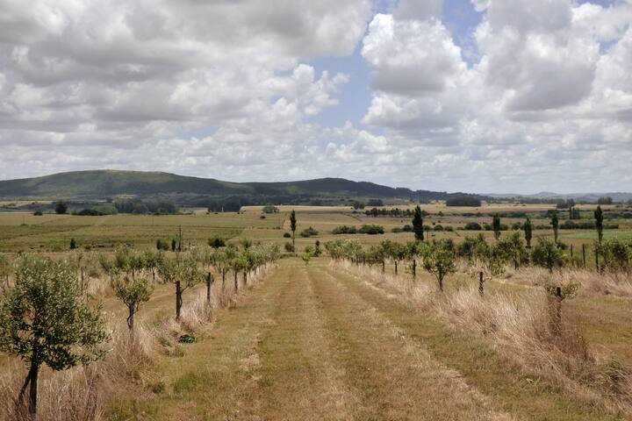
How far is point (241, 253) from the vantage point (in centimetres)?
4997

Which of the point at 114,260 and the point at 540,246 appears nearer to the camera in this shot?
the point at 540,246

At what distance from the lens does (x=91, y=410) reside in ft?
30.8

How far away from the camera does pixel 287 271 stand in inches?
2493

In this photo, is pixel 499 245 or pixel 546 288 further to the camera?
pixel 499 245

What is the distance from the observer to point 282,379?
12.5 metres

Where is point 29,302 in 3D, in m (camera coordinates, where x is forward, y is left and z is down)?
(8.90, 5.06, 1.62)

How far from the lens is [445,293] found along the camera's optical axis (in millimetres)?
22078

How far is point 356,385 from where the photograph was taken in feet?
38.4

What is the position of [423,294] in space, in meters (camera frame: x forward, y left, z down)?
(23.27, -4.96, 3.87)

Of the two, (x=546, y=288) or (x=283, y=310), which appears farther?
(x=283, y=310)

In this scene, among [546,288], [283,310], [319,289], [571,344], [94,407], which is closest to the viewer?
[94,407]

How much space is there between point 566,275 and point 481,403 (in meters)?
22.7

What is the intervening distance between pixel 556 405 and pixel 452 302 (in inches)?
382

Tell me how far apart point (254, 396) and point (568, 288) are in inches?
409

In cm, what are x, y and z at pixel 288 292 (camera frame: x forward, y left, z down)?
(3534, 194, 576)

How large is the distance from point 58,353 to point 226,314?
15918 mm

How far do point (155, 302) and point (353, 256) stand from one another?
3469cm

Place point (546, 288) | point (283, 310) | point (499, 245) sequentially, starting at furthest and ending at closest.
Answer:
point (499, 245), point (283, 310), point (546, 288)

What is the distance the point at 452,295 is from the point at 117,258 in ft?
141

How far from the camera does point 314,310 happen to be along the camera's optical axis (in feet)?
82.2

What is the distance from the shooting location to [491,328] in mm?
15961

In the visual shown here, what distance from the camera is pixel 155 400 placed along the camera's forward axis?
10992 millimetres
